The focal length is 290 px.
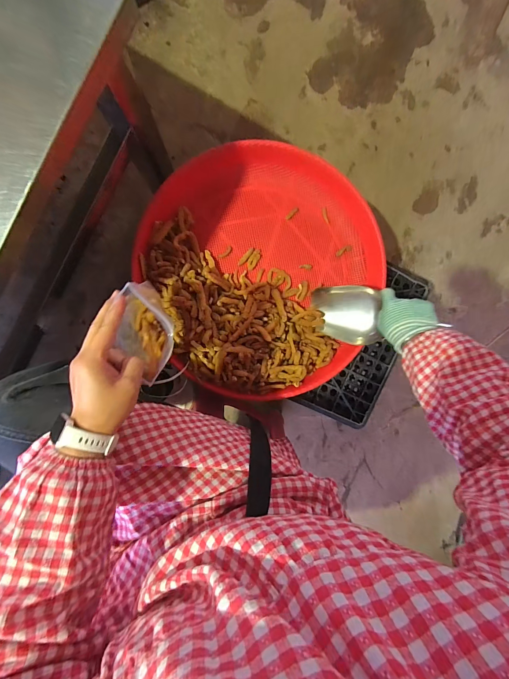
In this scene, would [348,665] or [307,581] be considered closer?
[348,665]

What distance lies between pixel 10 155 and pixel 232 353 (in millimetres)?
398

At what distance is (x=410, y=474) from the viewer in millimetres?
954

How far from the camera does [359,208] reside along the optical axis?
0.59 m

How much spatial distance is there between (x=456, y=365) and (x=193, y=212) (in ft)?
1.76

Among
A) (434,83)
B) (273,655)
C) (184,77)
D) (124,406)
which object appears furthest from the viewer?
(434,83)

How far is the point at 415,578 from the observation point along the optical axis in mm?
162

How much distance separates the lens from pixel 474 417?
33.3 centimetres

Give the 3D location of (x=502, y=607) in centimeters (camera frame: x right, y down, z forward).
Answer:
(12.2, 13.2, 14.1)

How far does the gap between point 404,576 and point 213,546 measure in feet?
0.44

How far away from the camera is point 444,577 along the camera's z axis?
161 mm

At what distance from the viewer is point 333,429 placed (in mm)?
930

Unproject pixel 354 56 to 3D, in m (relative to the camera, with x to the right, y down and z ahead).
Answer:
(0.304, -0.859, 0.866)

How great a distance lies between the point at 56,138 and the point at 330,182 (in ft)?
1.57

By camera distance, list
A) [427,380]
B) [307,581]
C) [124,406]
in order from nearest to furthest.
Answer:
[307,581] < [124,406] < [427,380]

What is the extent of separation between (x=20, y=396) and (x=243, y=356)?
0.33 metres

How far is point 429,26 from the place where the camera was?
2.916 feet

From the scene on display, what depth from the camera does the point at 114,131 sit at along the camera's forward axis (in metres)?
0.44

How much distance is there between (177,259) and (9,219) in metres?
0.29

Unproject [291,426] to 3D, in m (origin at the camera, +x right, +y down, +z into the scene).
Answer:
(0.117, 0.278, 0.911)

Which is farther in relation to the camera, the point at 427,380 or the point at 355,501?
the point at 355,501

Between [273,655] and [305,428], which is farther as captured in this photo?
[305,428]

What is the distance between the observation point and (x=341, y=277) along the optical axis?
2.109 feet
